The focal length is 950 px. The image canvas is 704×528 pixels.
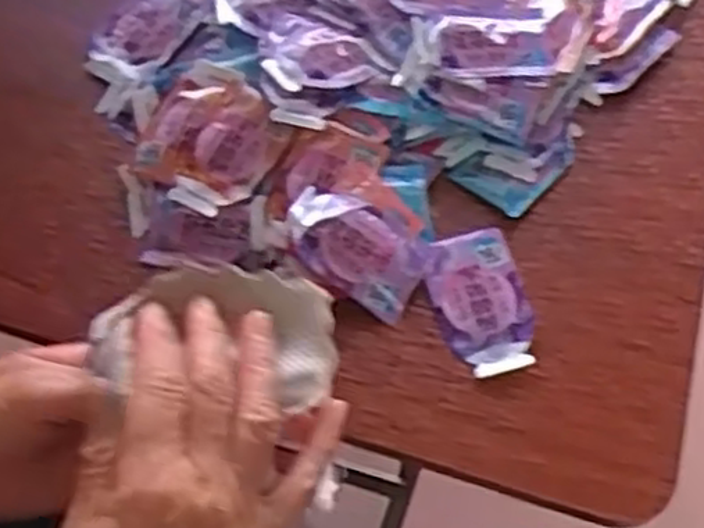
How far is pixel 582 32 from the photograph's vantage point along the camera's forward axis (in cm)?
57.0

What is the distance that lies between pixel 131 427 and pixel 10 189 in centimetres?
22.7

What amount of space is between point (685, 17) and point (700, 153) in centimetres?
9.9

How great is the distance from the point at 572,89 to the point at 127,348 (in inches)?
12.47

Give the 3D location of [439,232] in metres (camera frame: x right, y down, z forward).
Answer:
(0.047, -0.017, 0.515)

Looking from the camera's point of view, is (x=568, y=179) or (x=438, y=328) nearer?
(x=438, y=328)

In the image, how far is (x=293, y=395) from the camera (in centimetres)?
38.8

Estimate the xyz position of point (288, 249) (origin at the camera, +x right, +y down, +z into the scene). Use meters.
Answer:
(-0.033, -0.008, 0.491)

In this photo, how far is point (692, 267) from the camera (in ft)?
1.708

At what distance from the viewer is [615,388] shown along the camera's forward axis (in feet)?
1.582

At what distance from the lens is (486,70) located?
534 millimetres

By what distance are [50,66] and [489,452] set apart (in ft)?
1.116

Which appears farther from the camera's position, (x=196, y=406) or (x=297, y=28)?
(x=297, y=28)

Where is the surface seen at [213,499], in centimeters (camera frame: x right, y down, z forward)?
(-5.1, 8.6, 34.6)

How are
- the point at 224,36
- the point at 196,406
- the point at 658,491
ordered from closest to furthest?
the point at 196,406 < the point at 658,491 < the point at 224,36

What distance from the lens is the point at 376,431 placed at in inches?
18.25

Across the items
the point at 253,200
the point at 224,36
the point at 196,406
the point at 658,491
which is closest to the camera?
the point at 196,406

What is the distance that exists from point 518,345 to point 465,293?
0.038 m

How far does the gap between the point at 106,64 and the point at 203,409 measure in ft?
0.893

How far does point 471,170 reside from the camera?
53.4cm

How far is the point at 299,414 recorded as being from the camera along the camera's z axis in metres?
0.392

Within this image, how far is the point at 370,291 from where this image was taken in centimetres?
49.1
